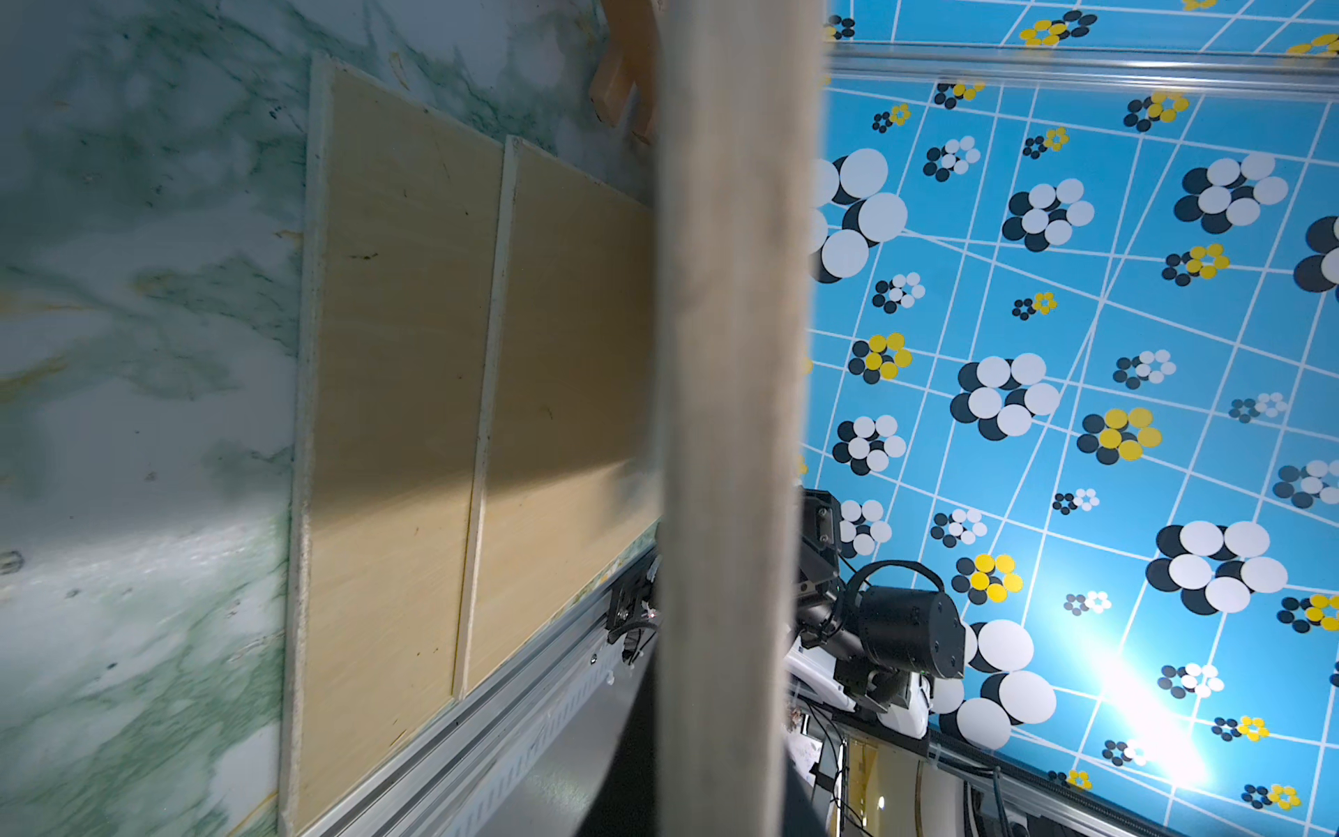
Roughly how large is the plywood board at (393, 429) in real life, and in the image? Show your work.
True size ≈ 29.9 cm
Opposite edges: (379, 763), (407, 101)
Size in pixels = √((407 − 379)² + (763 − 101)²) = 663 px
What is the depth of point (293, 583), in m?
0.188
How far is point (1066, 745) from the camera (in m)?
0.720
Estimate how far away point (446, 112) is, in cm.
20.5
